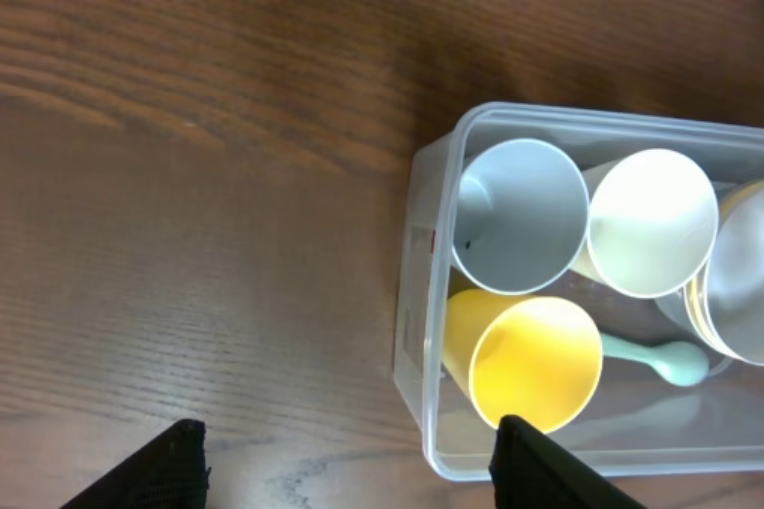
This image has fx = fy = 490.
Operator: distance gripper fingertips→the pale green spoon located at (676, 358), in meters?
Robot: 0.372 meters
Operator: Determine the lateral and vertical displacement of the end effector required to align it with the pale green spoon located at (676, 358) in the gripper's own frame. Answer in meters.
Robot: 0.254 meters to the right / 0.149 meters down
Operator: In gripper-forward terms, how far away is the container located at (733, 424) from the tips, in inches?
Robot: 7.9 inches
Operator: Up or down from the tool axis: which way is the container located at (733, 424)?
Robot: down
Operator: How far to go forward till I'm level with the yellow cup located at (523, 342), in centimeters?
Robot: 18.0 centimeters
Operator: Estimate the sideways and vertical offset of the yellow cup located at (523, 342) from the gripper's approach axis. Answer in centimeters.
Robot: 11.4 centimeters to the right / 10.1 centimeters down
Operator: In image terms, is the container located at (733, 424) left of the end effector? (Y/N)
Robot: N
